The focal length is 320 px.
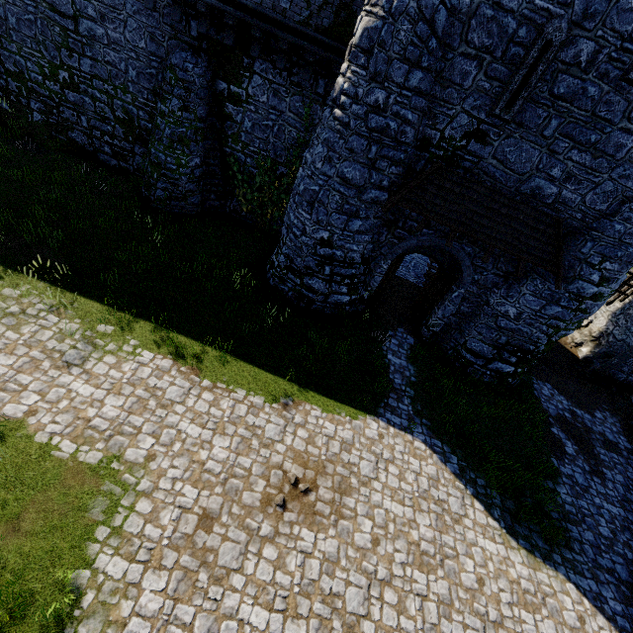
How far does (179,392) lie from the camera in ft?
27.6

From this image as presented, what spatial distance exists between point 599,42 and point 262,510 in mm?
13443

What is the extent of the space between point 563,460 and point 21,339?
701 inches

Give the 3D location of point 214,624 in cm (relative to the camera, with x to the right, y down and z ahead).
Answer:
(-183, 550, 565)

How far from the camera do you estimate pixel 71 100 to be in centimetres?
1405

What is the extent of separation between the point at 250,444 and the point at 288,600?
3168mm

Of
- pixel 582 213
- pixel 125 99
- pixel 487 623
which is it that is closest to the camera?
pixel 487 623

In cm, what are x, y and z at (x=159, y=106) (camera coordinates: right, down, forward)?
(-616, -825, 1243)

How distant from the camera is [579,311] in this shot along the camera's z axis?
11141 mm

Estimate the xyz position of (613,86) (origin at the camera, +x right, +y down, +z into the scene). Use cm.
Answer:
(742, -574, 790)

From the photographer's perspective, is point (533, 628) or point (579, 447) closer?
point (533, 628)

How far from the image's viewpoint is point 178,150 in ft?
42.3

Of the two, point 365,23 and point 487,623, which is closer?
point 487,623

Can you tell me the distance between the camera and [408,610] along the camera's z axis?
6730 millimetres

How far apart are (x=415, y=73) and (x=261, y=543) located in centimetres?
1184

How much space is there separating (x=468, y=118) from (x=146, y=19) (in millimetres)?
12089

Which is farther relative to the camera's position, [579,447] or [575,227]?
[579,447]

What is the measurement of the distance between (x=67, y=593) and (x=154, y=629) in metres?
1.58

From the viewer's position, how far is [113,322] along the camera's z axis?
9234 mm

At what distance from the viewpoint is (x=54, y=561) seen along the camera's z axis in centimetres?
556

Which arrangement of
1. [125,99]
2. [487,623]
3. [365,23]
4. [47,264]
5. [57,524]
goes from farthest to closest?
[125,99], [47,264], [365,23], [487,623], [57,524]

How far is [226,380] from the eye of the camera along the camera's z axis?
9.11 meters

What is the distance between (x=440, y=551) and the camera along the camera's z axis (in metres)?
7.78
